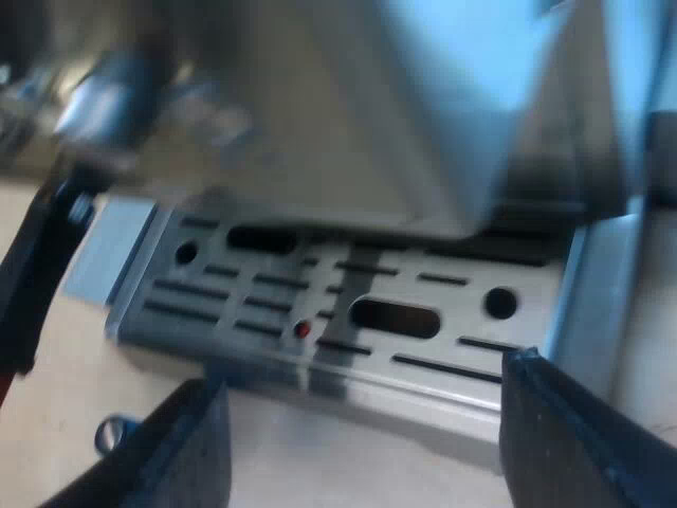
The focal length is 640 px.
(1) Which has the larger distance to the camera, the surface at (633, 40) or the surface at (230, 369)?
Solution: surface at (230, 369)
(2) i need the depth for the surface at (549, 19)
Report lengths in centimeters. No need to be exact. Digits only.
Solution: 17
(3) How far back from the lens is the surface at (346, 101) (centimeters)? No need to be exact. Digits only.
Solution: 12
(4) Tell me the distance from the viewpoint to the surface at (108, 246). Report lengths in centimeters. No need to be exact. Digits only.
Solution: 49
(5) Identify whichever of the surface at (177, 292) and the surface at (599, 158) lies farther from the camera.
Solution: surface at (177, 292)
